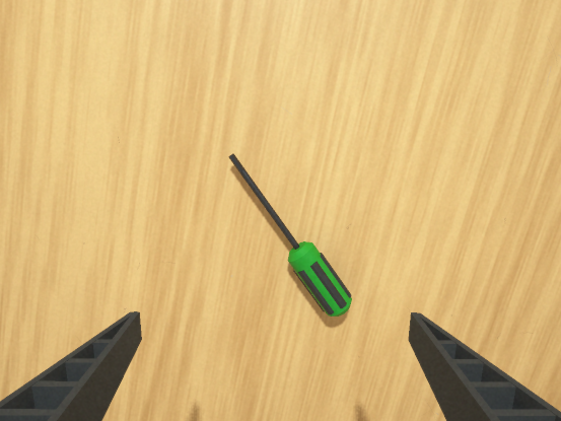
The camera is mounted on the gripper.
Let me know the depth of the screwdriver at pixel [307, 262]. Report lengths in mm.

235

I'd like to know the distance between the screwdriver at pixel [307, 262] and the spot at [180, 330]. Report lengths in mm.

91

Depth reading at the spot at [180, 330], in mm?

262

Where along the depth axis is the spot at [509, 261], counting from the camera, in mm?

254

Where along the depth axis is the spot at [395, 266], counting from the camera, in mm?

254

